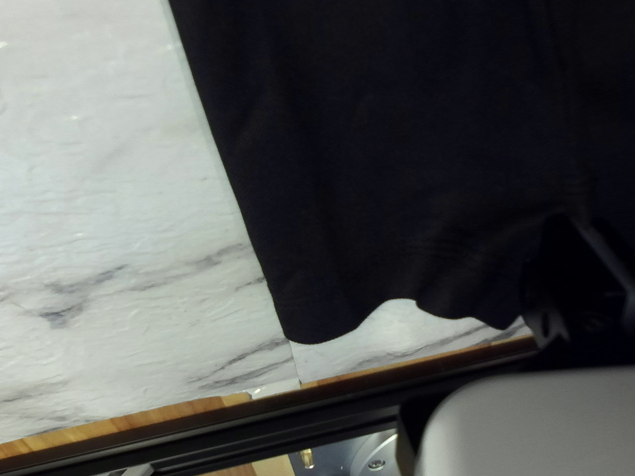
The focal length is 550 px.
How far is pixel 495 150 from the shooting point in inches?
7.25

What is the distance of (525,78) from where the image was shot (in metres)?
0.17

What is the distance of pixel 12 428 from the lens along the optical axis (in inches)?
9.49

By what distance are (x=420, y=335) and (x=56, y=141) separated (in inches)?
6.37

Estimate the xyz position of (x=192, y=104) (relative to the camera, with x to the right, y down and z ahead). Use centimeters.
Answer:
(-3.6, -3.9, 16.2)

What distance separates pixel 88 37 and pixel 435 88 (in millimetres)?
98

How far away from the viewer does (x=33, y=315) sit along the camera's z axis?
0.20 metres

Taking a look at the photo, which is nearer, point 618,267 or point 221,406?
point 618,267

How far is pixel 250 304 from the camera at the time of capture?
0.711 ft

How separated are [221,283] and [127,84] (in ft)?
0.26

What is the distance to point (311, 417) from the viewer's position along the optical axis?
0.852 ft

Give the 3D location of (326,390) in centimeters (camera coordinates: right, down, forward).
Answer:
(0.5, 7.3, 26.2)

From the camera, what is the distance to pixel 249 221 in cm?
18.8

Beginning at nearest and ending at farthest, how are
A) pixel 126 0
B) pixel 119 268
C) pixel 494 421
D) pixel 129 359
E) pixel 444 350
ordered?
pixel 494 421, pixel 126 0, pixel 119 268, pixel 129 359, pixel 444 350

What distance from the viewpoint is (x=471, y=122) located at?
0.18 metres

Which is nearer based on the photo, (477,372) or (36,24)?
(36,24)

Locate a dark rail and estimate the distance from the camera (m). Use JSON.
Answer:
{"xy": [334, 399], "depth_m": 0.266}

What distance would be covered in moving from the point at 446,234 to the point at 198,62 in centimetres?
10.6
